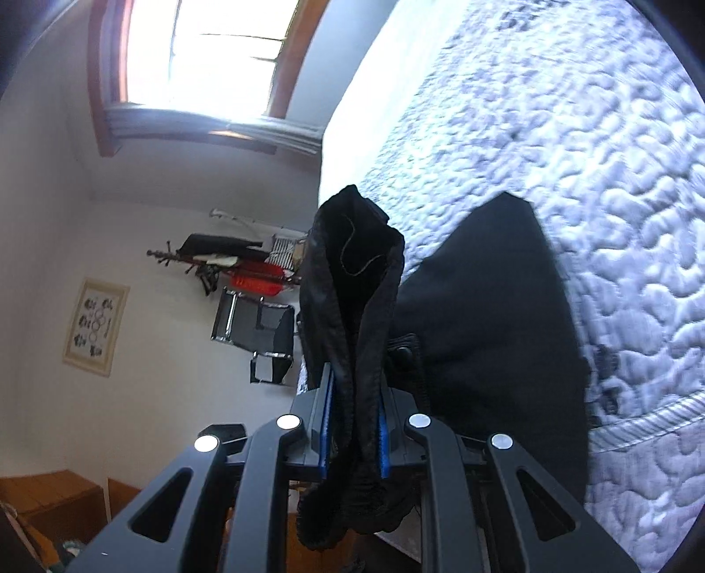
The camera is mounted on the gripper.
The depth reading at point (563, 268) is 0.5 feet.
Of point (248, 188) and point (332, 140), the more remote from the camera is point (248, 188).
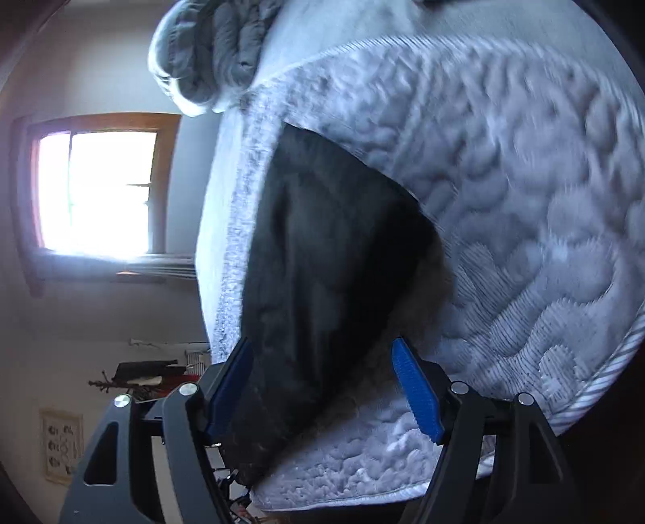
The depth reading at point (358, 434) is 0.6 feet.
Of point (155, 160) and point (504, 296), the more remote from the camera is point (155, 160).
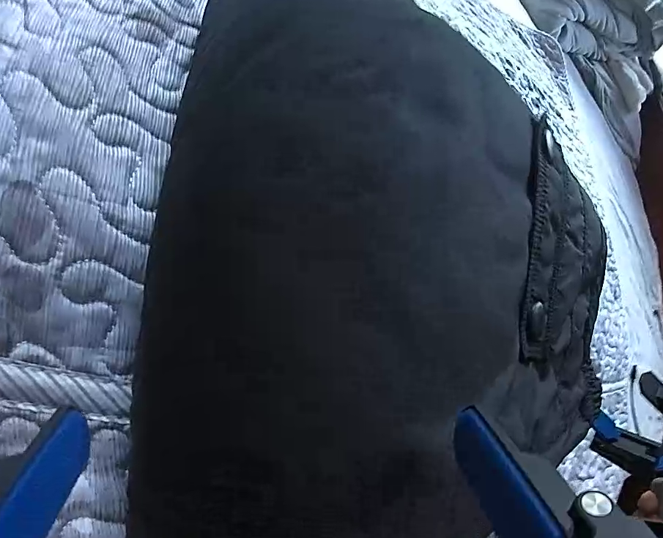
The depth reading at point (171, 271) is 0.5 feet.
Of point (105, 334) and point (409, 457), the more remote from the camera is point (105, 334).
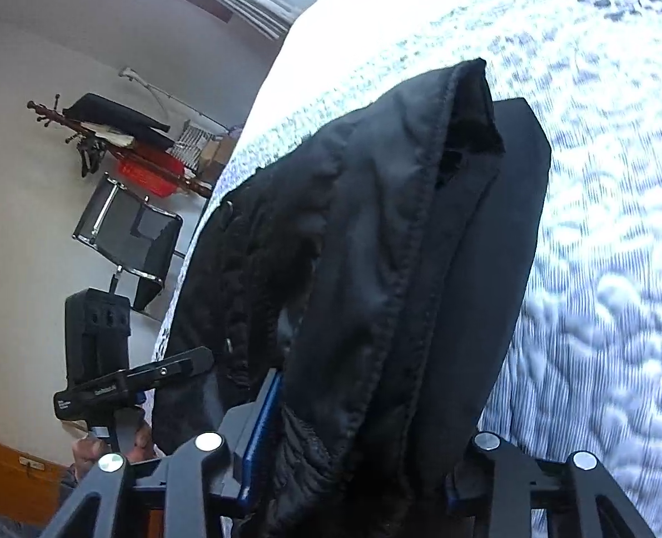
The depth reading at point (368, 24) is 1.9 feet.
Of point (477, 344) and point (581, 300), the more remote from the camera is point (581, 300).
